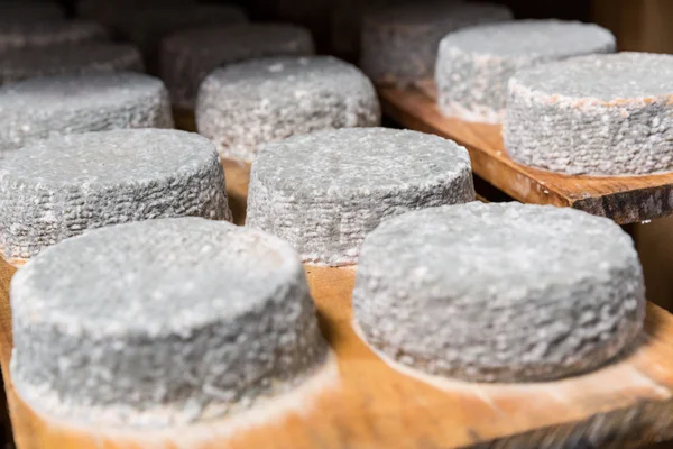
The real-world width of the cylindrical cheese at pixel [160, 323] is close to 4.1 inches.
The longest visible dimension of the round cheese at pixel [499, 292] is 4.0 inches.
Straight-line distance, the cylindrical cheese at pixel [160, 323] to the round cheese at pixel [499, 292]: 4.6 inches.
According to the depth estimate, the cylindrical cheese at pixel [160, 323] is 18.8 inches from the camera.
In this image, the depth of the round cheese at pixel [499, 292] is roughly 19.2 inches.
